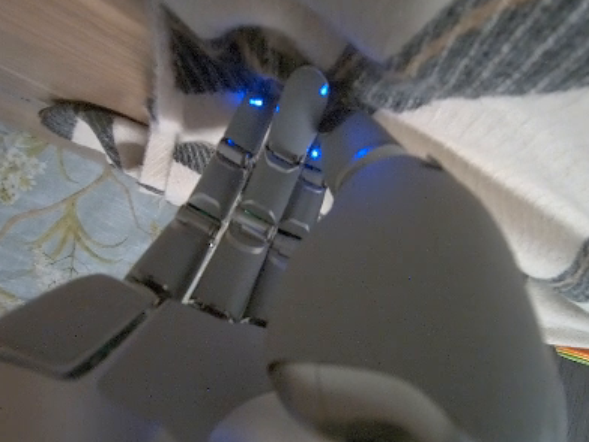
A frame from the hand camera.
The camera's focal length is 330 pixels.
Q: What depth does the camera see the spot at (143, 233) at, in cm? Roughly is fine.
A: 63 cm
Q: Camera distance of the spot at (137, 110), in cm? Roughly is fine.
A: 25 cm
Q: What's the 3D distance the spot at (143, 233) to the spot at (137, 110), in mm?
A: 424 mm
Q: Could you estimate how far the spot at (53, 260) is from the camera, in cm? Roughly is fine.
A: 56 cm
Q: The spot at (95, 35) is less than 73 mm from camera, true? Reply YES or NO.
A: NO
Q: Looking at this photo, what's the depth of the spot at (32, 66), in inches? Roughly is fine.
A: 9 in
